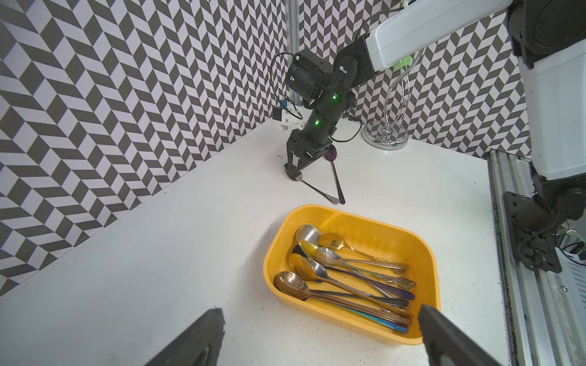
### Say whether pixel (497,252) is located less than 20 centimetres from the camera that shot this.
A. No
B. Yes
A.

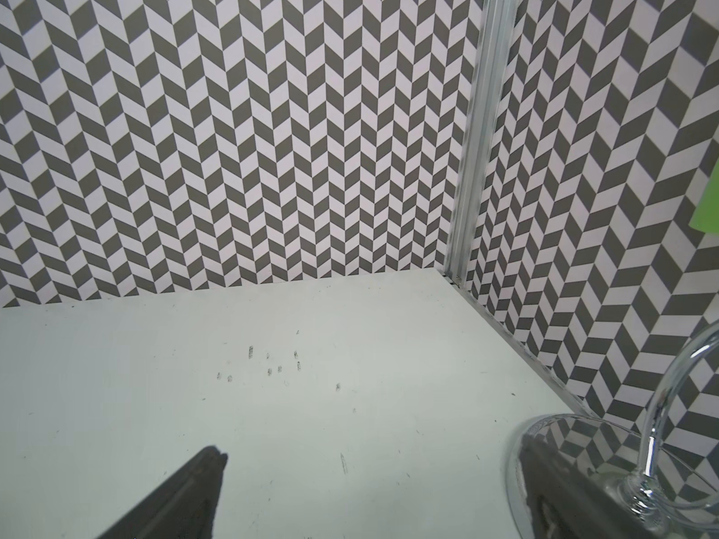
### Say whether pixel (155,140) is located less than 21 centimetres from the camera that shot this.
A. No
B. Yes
A.

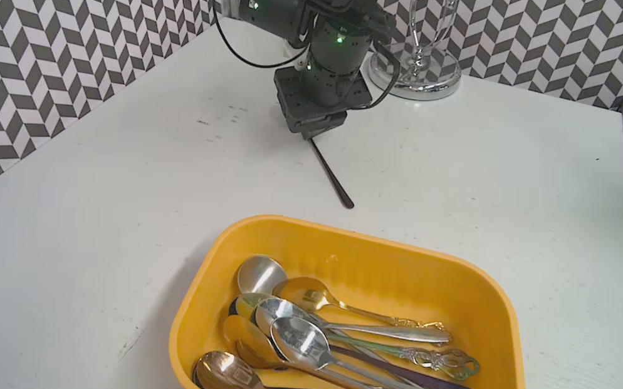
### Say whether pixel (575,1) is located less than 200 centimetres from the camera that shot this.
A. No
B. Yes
B.

